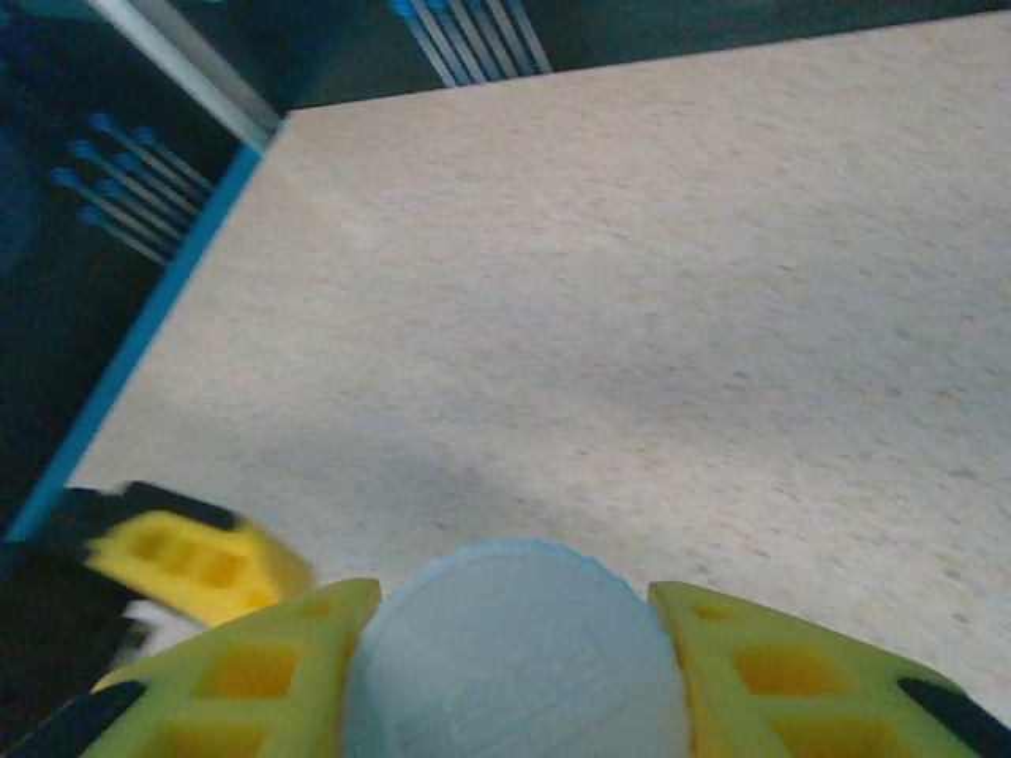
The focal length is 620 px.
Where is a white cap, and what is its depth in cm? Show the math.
Position in the image: (514, 651)
Edge pixels: (357, 649), (672, 649)
Size in pixels = 672 - 357 = 315 px
Real size ≈ 3.6 cm
Depth = focal length * real size / size in pixels = 620 * 3.6 / 315 = 7.1 cm
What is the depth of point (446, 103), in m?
0.589
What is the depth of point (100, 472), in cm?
59.5
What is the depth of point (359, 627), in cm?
7.6
